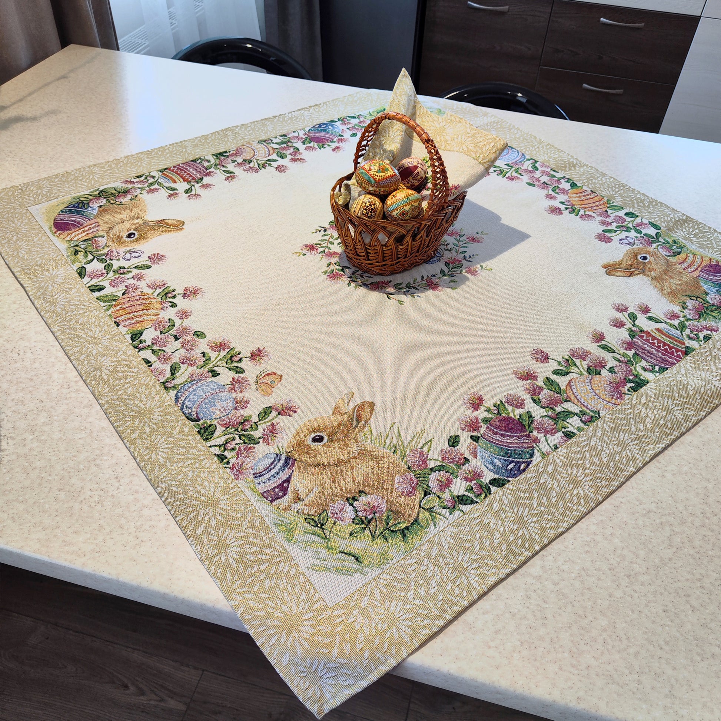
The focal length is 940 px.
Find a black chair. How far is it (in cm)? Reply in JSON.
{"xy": [243, 55], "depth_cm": 235.6}
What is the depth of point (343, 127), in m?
2.004
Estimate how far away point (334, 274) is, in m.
1.621
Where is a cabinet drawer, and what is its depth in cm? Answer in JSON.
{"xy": [606, 105], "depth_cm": 345.5}
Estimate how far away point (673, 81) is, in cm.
328.3
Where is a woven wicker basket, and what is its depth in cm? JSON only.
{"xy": [396, 235], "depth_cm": 151.6}
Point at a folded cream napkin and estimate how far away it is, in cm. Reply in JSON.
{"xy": [445, 135], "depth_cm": 166.9}
